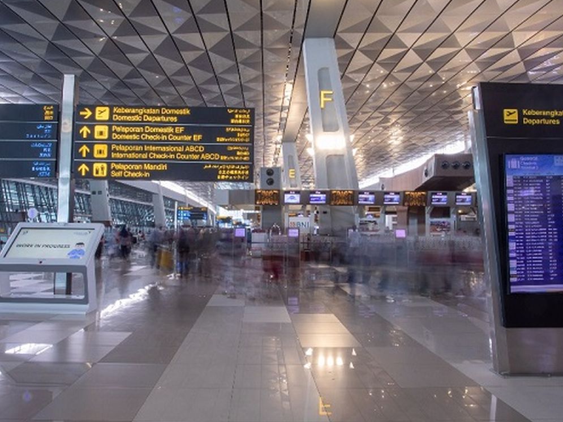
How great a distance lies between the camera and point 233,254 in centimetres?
2373

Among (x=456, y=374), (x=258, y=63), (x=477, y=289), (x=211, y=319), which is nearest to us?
(x=456, y=374)

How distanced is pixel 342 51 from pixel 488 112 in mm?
17255

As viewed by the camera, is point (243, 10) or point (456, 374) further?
point (243, 10)

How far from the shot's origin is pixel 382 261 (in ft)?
66.2

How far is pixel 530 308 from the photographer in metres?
5.26

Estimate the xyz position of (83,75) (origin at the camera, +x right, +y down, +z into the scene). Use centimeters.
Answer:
(-1050, -718, 2449)

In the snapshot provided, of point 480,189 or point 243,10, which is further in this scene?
point 243,10

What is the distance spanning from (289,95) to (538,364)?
2501 cm

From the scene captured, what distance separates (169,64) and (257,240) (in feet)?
31.9

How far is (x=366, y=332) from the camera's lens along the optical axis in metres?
7.34

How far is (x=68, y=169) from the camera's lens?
975 cm

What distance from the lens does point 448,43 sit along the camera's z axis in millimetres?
21043

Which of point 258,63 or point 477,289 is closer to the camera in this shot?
point 477,289

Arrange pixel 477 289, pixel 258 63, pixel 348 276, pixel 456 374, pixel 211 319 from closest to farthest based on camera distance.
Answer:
pixel 456 374 < pixel 211 319 < pixel 477 289 < pixel 348 276 < pixel 258 63

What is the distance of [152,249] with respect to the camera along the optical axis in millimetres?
28597

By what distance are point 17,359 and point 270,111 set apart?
28.2 metres

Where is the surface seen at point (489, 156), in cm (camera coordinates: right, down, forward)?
(241, -63, 542)

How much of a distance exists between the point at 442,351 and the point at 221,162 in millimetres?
6029

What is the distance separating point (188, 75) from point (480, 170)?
21.5m

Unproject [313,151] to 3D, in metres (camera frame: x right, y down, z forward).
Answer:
(1.47, -2.72, 21.21)

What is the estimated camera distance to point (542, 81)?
26.6 meters

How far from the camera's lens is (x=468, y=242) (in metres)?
20.6
